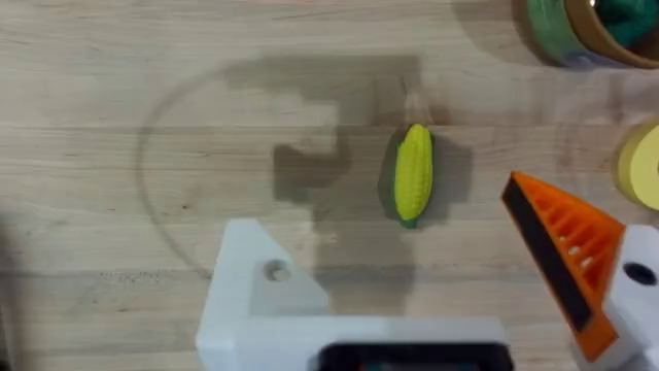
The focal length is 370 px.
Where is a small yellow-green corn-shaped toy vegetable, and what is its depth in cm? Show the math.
Location: (413, 180)
Edge pixels: (409, 227), (417, 124)
Span in pixels = √((417 - 409)² + (227 - 124)²) = 103 px
Physical span ≈ 9.4 cm
Depth = focal length × physical span / span in pixels = 370 × 9.4 / 103 = 33.8 cm
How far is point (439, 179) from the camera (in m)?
0.362
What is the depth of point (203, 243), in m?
0.356
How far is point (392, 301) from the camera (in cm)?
36.9
